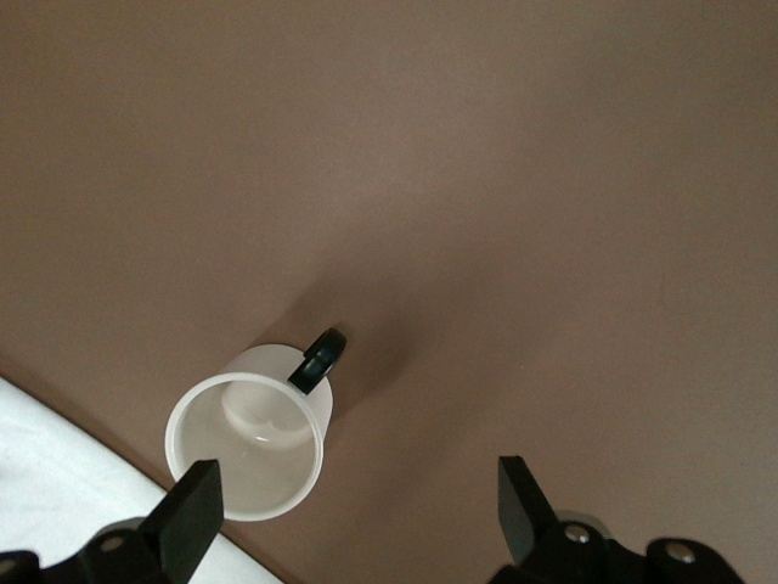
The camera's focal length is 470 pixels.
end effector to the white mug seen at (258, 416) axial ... 20.2 centimetres.
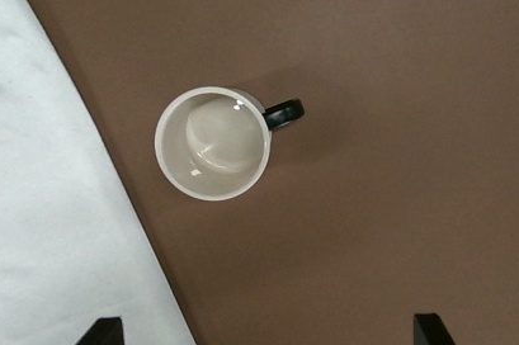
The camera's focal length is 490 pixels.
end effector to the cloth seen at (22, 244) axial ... 33.8 centimetres.
